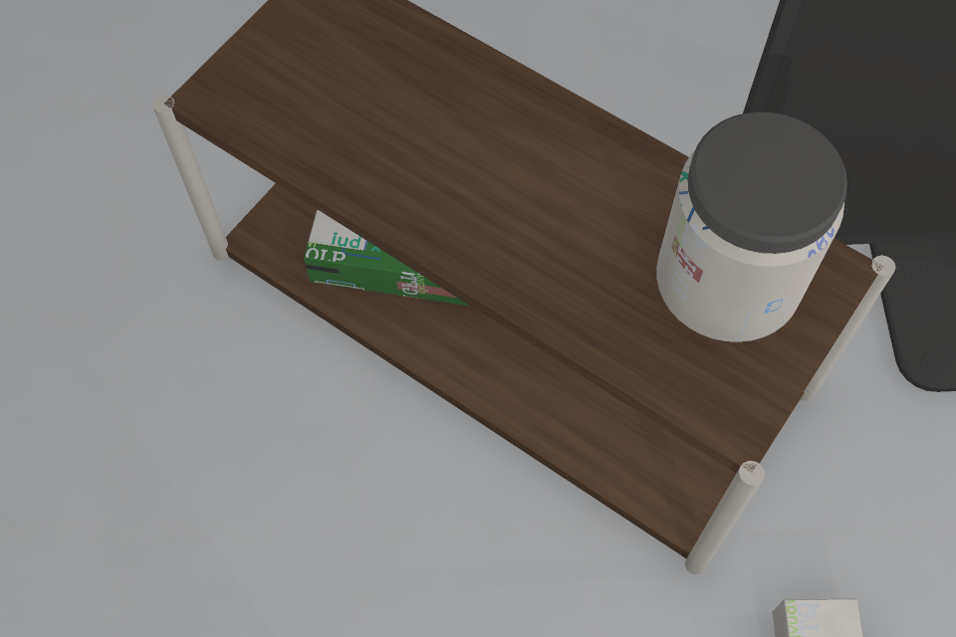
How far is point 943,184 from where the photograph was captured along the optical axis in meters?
0.77

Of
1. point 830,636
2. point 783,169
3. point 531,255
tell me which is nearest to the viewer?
point 783,169

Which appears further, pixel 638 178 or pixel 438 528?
pixel 438 528

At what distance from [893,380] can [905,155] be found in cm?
20.8

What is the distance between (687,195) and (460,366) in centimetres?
30.1

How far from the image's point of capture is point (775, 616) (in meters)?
0.79

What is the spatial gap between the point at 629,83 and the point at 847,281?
1.174ft

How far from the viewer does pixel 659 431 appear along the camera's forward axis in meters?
0.84

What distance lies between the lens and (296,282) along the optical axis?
0.90 m

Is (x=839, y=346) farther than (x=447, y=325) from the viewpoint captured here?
No

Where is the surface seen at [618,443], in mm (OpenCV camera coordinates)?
(99, 88, 841)

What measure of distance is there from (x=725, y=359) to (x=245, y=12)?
57.0cm

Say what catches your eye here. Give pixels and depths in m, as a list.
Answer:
- jar (750, 225): 0.581 m

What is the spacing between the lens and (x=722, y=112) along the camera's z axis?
0.98 m

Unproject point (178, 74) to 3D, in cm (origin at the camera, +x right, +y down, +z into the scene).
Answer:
(-25.1, -20.5, 100.1)

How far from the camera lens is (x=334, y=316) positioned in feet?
2.91

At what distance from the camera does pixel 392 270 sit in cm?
86.1

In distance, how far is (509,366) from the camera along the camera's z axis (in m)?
0.87
